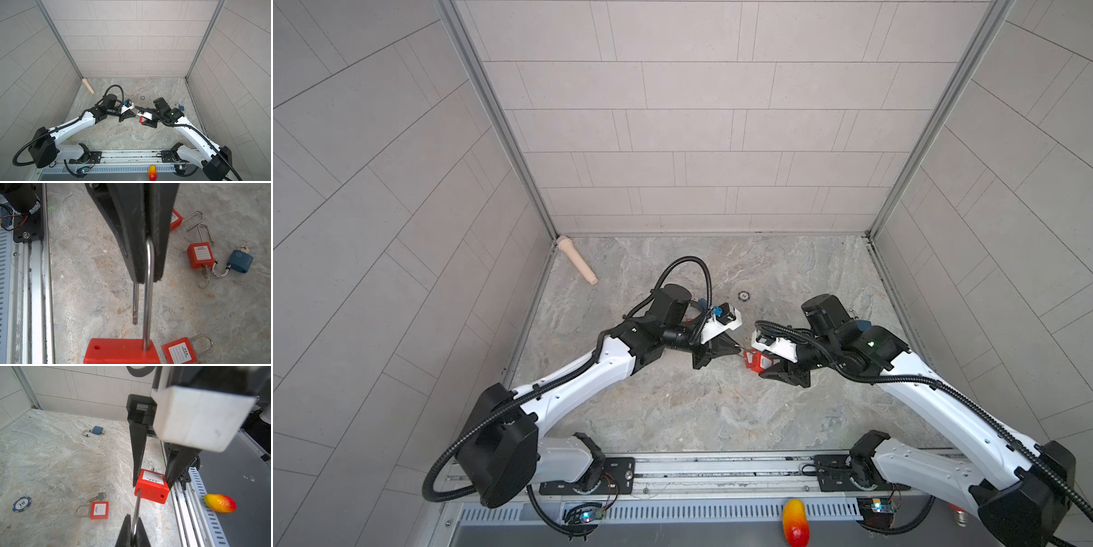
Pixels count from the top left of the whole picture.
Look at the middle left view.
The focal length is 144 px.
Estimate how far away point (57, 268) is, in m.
0.331
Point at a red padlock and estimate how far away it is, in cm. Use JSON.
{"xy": [120, 362], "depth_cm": 6.8}
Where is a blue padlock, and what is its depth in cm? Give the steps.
Position in the image: (239, 261)
Edge pixels: (235, 270), (244, 252)
Apparent size = √((244 − 235)² + (270 − 252)²) = 20 px
Real size ≈ 3.9 cm
Depth = focal length × real size / apparent size = 144 × 3.9 / 20 = 28.1 cm
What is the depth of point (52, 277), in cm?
32.5
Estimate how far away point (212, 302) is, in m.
0.283
